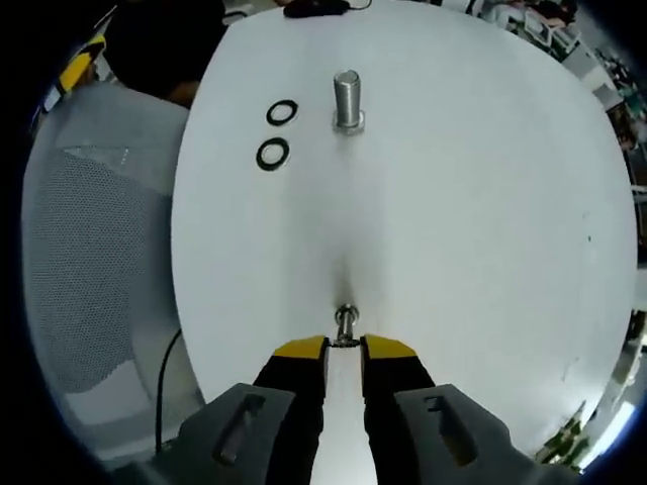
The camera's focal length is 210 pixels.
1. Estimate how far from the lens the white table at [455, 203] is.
172 mm
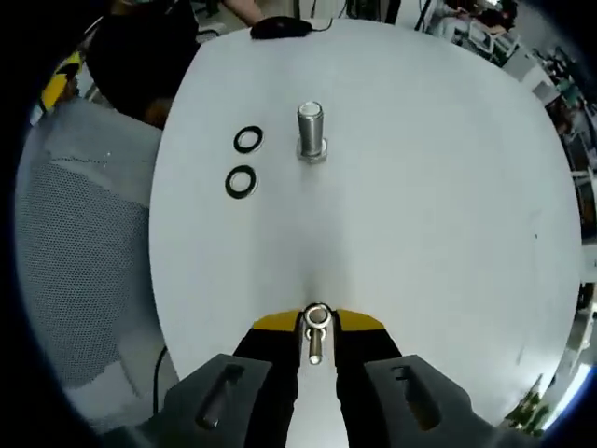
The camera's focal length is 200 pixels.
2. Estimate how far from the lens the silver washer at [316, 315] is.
119 mm
